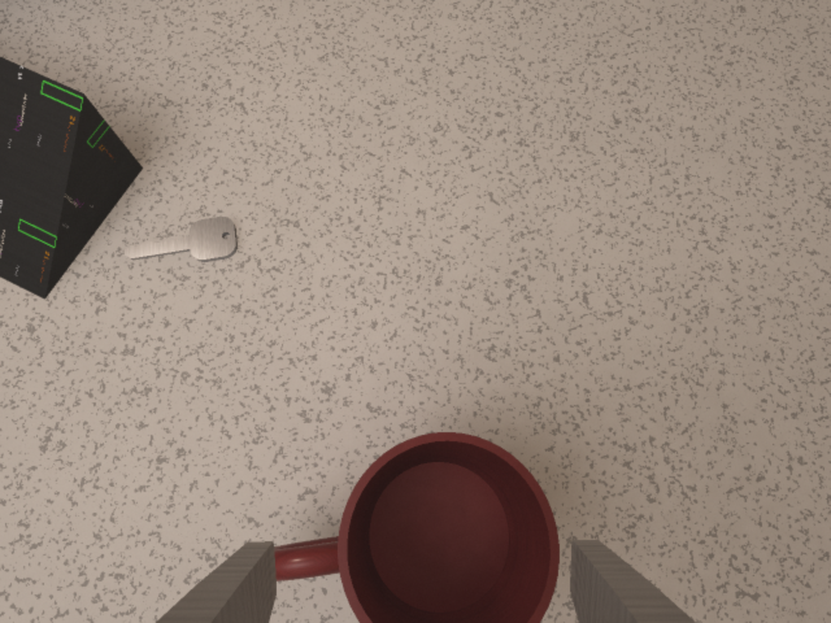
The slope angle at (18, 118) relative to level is 35°.
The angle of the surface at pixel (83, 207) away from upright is 0°.
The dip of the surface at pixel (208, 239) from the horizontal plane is 0°.
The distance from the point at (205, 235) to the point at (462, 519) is 182 millimeters.
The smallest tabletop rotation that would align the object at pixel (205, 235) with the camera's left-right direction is 11°.
